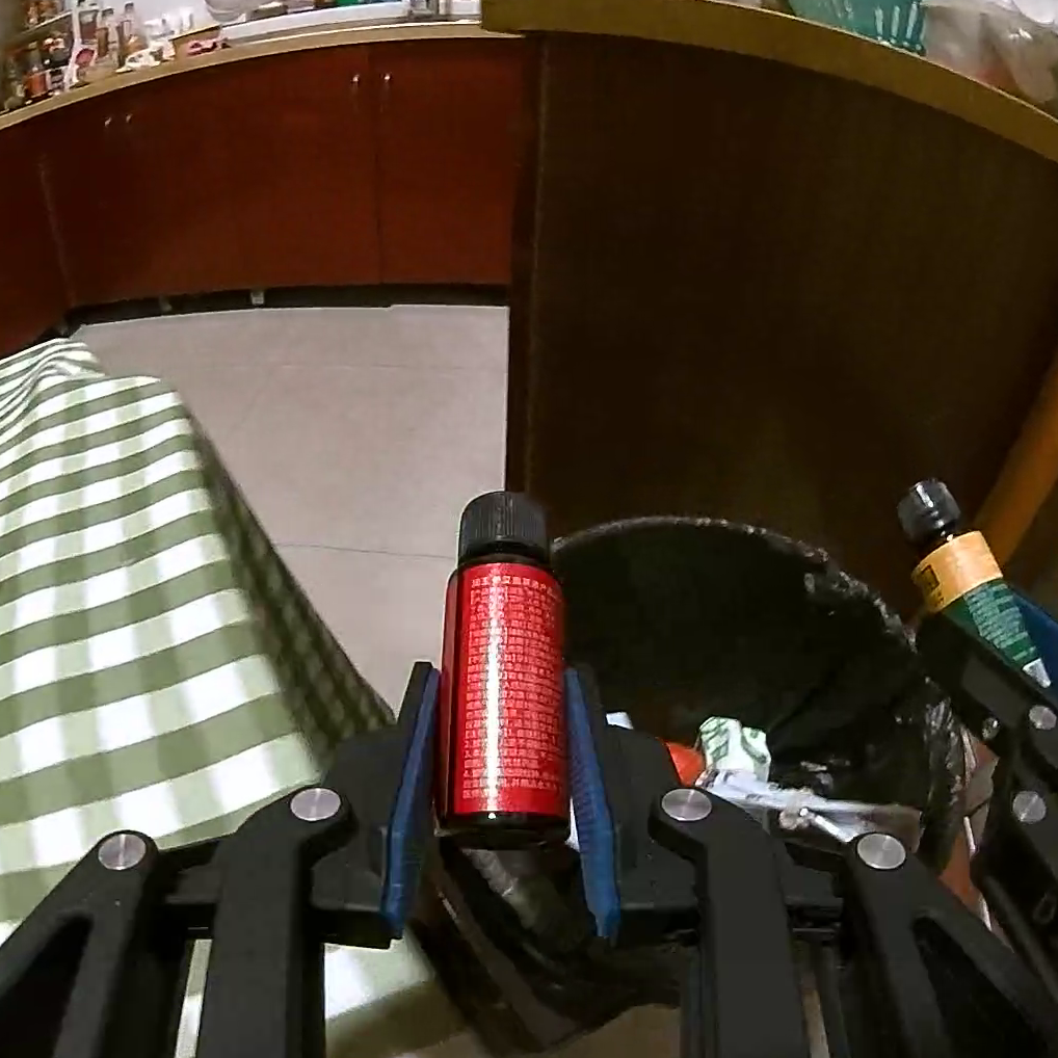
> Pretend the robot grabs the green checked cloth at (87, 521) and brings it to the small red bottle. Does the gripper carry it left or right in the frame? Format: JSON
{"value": "right"}
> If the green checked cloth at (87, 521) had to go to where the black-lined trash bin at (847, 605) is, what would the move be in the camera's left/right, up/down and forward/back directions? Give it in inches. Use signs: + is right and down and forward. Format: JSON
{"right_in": 12.8, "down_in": 1.6, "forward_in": 2.8}
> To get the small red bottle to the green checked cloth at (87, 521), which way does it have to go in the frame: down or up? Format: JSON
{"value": "up"}
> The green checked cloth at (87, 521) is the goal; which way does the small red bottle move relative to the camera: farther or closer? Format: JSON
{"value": "farther"}
